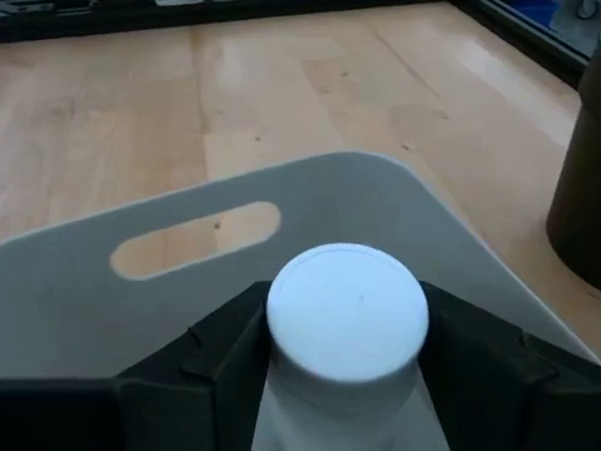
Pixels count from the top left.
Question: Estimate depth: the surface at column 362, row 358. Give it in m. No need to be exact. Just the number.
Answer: 0.08

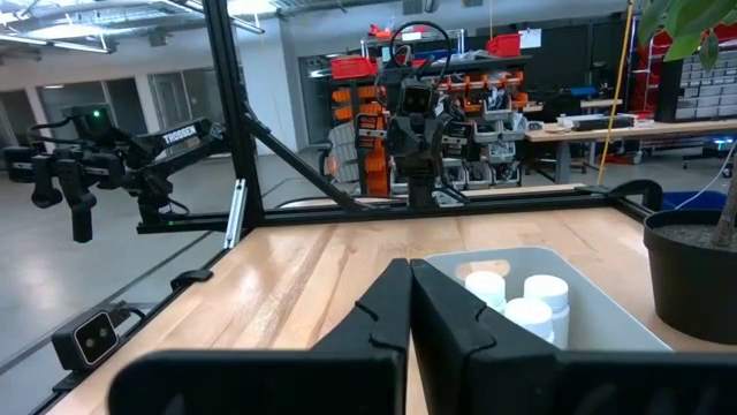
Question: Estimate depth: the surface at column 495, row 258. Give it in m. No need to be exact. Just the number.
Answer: 0.38

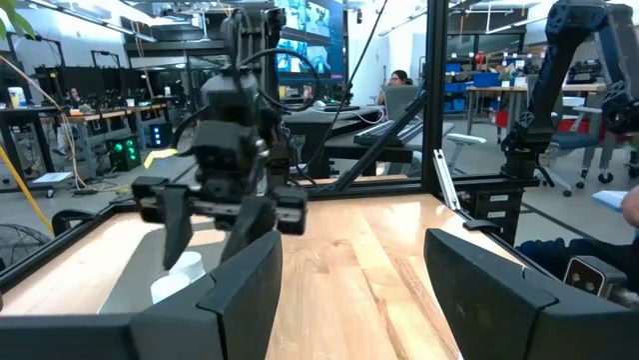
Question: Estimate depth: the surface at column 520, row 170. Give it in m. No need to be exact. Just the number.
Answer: 0.75

